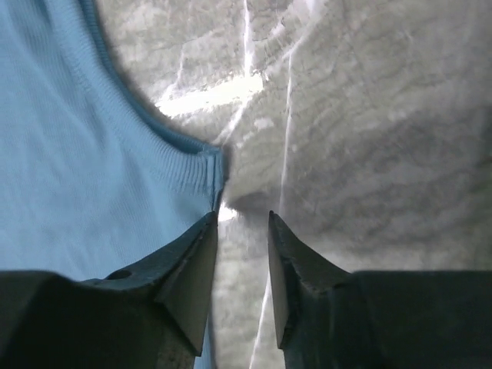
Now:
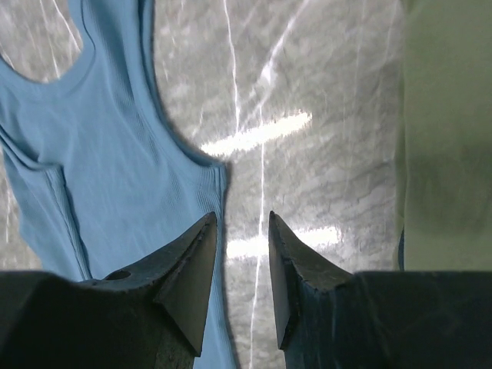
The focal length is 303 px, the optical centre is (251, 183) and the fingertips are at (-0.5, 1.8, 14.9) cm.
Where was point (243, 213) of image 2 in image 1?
[248, 226]
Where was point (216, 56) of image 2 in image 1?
out of view
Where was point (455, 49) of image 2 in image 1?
out of view
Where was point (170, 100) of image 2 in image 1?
[122, 33]
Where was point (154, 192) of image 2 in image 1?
[99, 189]
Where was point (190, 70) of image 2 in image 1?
out of view
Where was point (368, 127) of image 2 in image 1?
[477, 101]
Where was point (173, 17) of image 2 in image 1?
out of view
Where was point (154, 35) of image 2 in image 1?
out of view
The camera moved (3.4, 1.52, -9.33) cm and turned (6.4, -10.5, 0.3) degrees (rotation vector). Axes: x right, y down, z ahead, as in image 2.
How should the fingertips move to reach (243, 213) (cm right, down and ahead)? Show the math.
In image 1: (248, 226)
Lens distortion: small
With the camera's turn undone = (248, 226) rotated by (-6.4, 10.5, -0.3) degrees = (305, 262)
Parallax in x = 305 - 243 = 62 px
Pixels from centre = 305 - 251 = 54 px
Depth = (focal length · move right - pixels from centre · move ahead) / parallax = (303 · 3.4 - 54 · (-9.33)) / 62 = (1030.2 - (-503.82)) / 62 = 1534.02 / 62 = 24.7 cm
Right of the camera = (x - centre x) · depth / focal length = (243 - 251) · 24.7 / 303 = -0.7 cm
Down from the camera = (y - centre y) · depth / focal length = (213 - 183) · 24.7 / 303 = 2.4 cm
Offset = (right, down, depth) - fingertips = (-0.7, 2.4, 24.7) - (-0.5, 1.8, 14.9) = (-0.2, 0.6, 9.8) cm
If I closed now, would that point be between the fingertips? no
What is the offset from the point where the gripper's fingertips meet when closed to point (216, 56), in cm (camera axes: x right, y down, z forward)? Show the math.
In image 1: out of view, so can't triangulate
Depth by eye ≈ 23.0 cm
Right of the camera = (x - centre x) · depth / focal length = (216 - 251) · 23.0 / 303 = -2.7 cm
Down from the camera = (y - centre y) · depth / focal length = (56 - 183) · 23.0 / 303 = -9.6 cm
Offset = (right, down, depth) - fingertips = (-2.7, -9.6, 23.0) - (-0.5, 1.8, 14.9) = (-2.2, -11.4, 8.1) cm
If I closed now, would that point be between the fingertips? no
